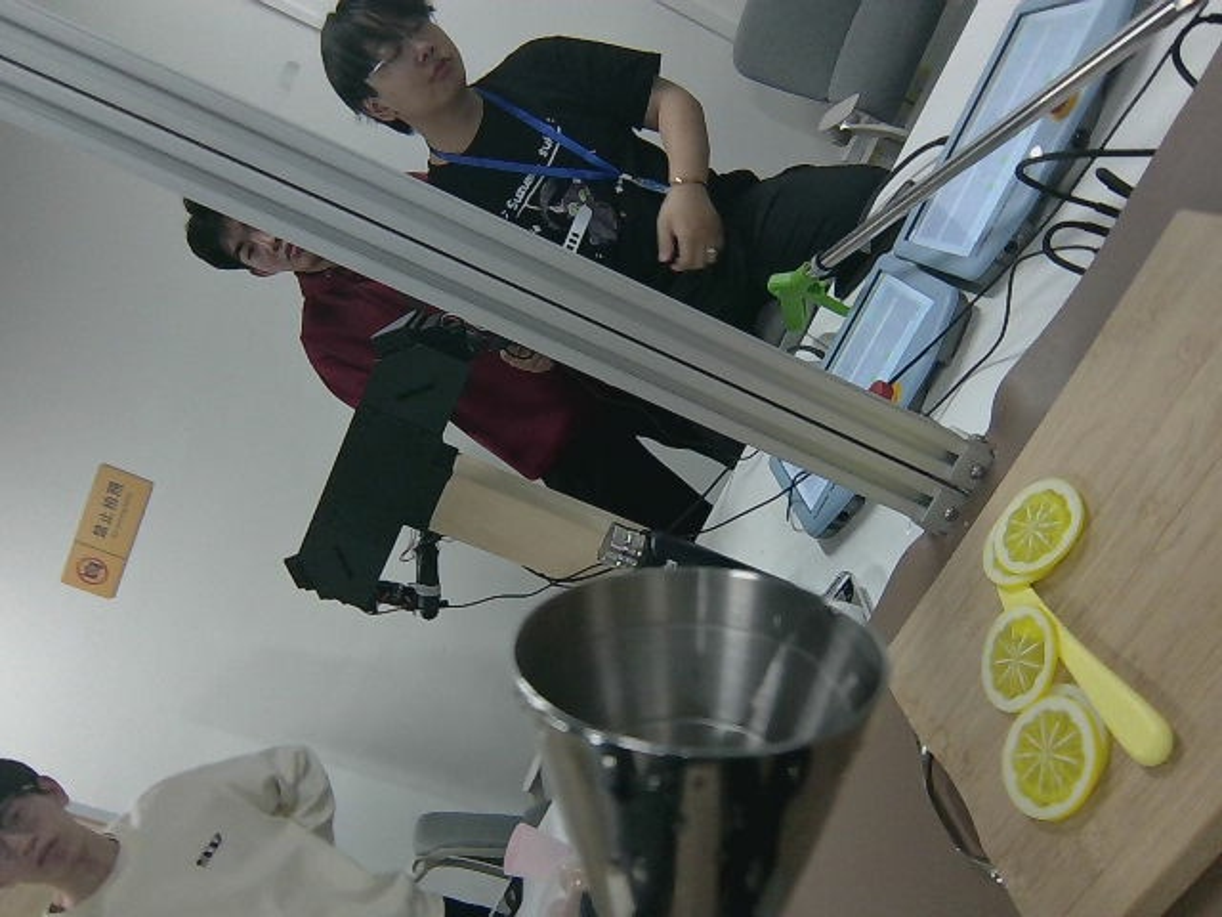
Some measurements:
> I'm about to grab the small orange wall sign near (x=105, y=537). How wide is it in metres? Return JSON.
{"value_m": 0.16}
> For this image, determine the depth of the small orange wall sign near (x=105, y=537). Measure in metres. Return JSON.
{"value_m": 2.51}
